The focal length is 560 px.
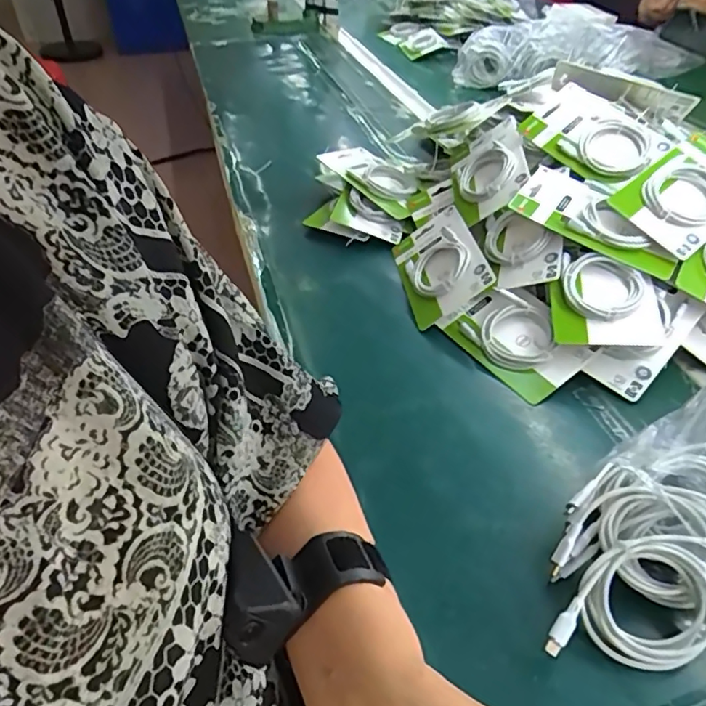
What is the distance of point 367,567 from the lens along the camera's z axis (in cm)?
28.9

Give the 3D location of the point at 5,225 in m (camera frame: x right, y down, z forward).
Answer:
(-0.119, -0.044, 0.193)

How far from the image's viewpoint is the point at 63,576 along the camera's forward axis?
0.647 feet

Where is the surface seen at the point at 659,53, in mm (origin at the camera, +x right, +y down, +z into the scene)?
(779, -763, 1434)

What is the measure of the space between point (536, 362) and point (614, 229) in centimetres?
17.5

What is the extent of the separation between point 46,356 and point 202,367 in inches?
3.50

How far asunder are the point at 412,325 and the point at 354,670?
43.9cm

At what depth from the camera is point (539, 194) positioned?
0.652 m

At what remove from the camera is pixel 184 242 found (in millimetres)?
271

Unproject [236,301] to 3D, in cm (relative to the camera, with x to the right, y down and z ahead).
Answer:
(-6.6, -2.9, 31.7)

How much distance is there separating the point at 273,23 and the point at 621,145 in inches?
49.79

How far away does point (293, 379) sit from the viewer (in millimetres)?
331

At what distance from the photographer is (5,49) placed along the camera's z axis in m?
0.196

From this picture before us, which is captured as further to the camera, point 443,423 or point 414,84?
point 414,84

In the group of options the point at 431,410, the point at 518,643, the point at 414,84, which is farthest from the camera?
the point at 414,84

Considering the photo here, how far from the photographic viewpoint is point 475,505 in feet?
1.547

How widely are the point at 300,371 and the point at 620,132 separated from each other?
1.873 ft

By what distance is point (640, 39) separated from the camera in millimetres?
1343

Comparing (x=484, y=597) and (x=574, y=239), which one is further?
(x=574, y=239)

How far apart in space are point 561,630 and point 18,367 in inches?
13.99

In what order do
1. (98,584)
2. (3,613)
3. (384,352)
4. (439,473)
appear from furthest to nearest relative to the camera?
1. (384,352)
2. (439,473)
3. (98,584)
4. (3,613)

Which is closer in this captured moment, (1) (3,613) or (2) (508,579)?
(1) (3,613)

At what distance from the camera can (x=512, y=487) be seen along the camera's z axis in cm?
48.4
